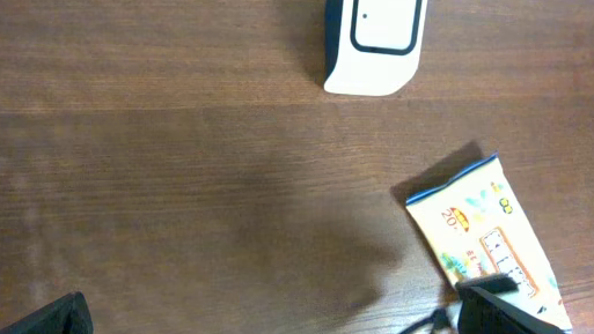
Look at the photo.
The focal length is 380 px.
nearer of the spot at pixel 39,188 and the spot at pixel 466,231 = spot at pixel 39,188
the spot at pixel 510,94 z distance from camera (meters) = 0.513
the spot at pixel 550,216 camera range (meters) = 0.510
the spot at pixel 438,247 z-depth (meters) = 0.437
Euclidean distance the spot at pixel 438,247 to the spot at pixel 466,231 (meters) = 0.039
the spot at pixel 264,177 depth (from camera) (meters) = 0.403
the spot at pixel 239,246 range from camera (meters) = 0.387
